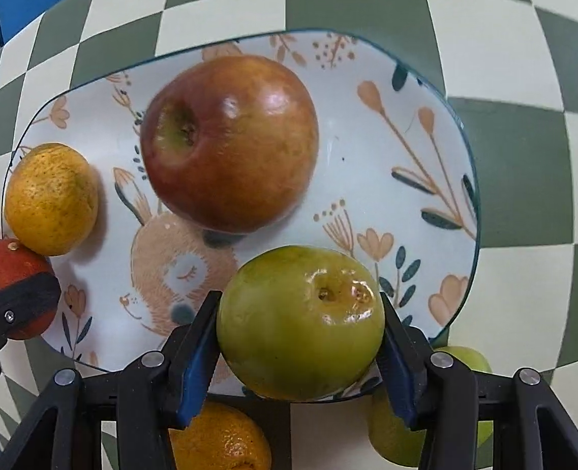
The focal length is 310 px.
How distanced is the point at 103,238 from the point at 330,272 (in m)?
0.137

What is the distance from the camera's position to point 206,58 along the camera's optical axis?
4.77 inches

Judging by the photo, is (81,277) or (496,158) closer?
(496,158)

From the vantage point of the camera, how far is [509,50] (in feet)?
0.386

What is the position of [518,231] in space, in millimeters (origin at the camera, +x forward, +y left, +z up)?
(126, -114, 0)

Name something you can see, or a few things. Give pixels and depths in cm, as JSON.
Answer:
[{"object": "green apple", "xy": [301, 323], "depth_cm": 8.1}]

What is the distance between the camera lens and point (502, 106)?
0.122 meters

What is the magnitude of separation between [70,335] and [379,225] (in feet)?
0.615

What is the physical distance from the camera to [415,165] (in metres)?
0.119

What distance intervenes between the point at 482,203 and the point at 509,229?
21mm

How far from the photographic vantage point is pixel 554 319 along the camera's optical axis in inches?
4.84

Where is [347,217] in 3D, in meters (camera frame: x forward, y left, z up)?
(0.132, -0.025, 0.007)

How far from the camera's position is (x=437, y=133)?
0.108 metres

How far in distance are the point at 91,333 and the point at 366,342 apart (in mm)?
157

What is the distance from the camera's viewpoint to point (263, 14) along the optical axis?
0.459 feet

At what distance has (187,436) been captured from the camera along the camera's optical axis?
0.114 m

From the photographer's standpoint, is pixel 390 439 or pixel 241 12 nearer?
pixel 390 439

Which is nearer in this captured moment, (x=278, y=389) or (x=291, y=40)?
(x=278, y=389)
